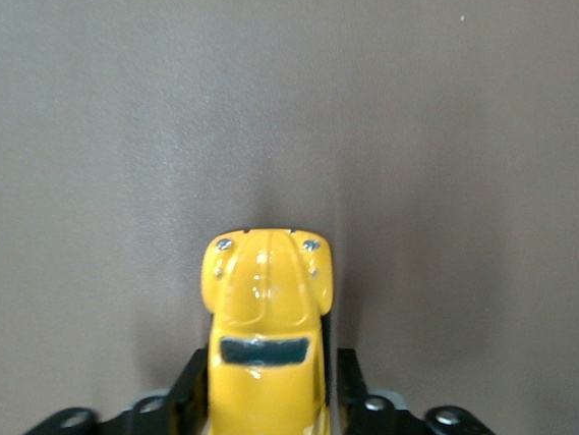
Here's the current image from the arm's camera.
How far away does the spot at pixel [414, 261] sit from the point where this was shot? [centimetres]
15.8 cm

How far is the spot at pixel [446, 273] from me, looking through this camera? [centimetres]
15.8 cm

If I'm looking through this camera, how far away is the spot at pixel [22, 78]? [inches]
6.0 in

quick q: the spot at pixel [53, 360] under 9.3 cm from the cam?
No

